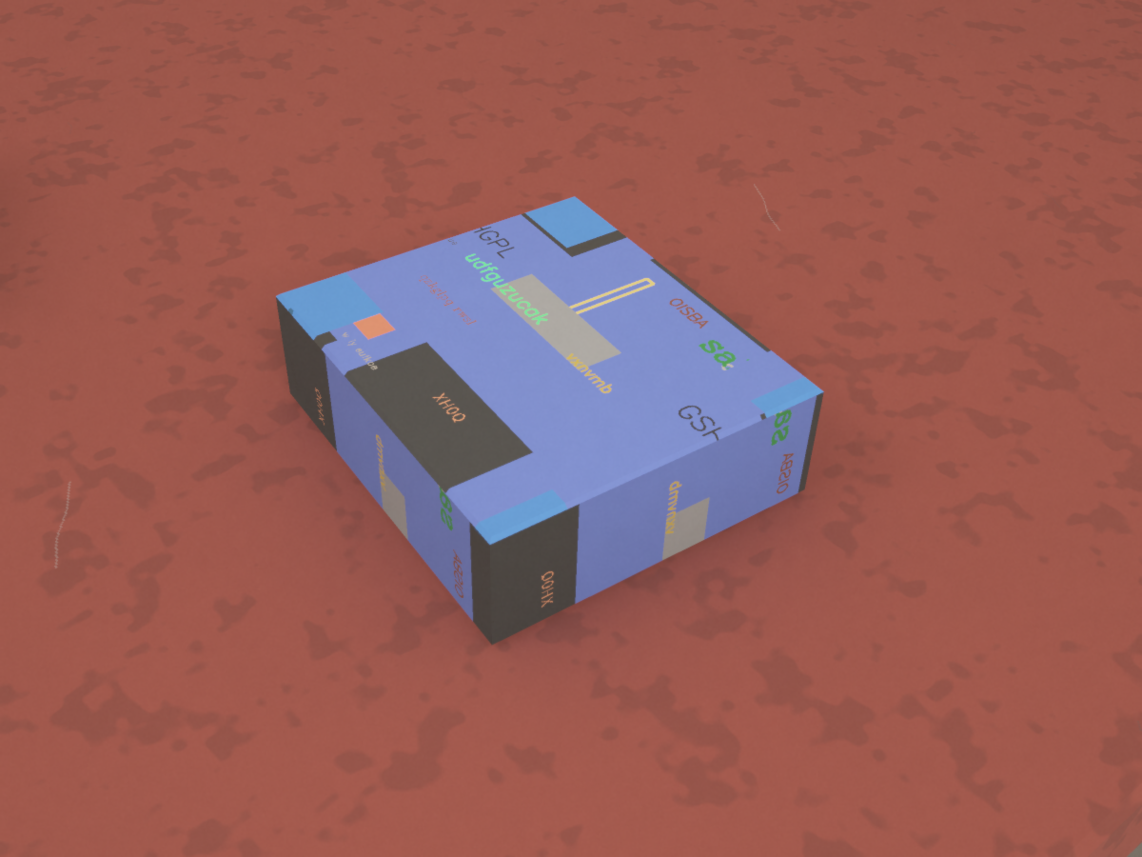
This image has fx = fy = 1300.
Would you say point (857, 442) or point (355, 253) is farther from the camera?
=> point (355, 253)
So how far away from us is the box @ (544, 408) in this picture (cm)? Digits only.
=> 24.2
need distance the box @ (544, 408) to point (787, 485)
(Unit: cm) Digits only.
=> 5.4
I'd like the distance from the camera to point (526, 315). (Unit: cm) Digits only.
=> 26.4
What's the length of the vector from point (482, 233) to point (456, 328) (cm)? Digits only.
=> 3.5
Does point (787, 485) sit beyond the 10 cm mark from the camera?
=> Yes
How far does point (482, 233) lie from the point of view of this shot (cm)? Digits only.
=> 28.6
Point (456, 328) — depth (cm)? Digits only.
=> 26.0
